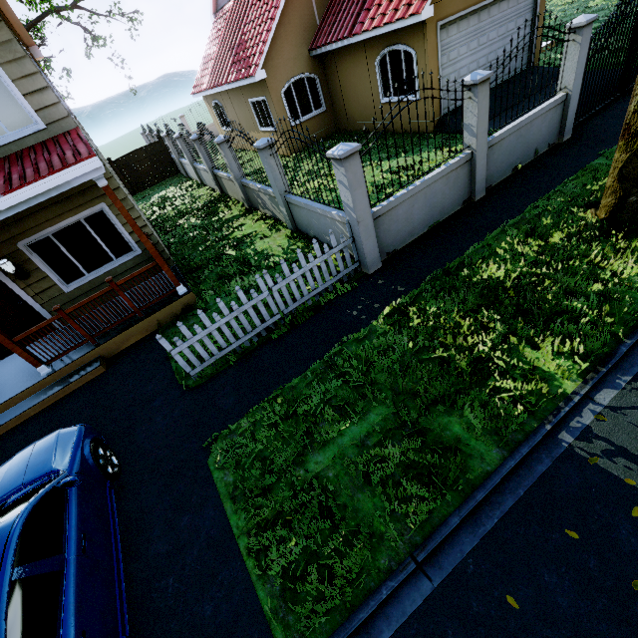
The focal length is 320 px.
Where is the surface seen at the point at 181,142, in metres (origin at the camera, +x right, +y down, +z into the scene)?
(-6.51, -8.41, 15.16)

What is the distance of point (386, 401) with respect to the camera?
4410 millimetres

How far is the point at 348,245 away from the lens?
23.1ft

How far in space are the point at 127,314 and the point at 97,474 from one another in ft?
13.9

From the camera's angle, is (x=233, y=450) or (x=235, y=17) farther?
(x=235, y=17)

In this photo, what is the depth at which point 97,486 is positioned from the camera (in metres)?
4.22

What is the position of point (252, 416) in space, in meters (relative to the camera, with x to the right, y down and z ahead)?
(-1.03, 1.52, 4.97)

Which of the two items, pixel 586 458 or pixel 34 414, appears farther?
pixel 34 414

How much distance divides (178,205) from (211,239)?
5.89 metres

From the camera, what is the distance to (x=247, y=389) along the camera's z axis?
5395mm

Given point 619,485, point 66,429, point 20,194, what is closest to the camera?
point 619,485

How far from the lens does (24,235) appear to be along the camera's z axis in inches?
277

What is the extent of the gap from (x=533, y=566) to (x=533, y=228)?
5577mm

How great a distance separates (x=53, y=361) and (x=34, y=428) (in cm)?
136

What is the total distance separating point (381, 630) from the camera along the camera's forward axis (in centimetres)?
294

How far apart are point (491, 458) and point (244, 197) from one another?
34.9ft

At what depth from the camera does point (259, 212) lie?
1089 centimetres

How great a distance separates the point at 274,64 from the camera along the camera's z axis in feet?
43.3

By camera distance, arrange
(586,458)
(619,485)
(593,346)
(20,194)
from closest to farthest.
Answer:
(619,485), (586,458), (593,346), (20,194)

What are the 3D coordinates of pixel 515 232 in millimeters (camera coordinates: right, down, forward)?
(3766, -1649, 6102)

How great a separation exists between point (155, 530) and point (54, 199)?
713 centimetres

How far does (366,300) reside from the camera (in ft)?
20.1

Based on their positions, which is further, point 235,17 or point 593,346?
point 235,17
